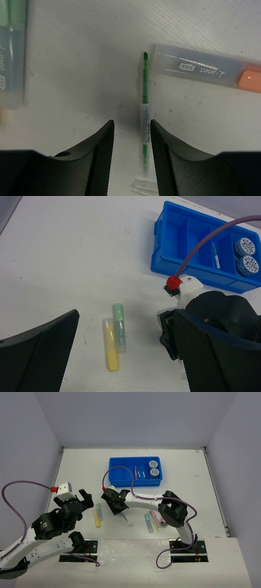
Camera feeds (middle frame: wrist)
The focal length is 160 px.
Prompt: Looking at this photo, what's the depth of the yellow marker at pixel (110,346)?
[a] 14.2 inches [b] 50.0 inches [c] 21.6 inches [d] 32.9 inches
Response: a

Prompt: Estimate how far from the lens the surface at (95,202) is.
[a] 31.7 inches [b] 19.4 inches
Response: b

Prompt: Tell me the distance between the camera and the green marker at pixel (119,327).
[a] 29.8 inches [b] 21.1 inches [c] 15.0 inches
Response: c

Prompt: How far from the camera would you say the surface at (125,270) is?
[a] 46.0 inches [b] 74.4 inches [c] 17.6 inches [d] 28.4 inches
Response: c

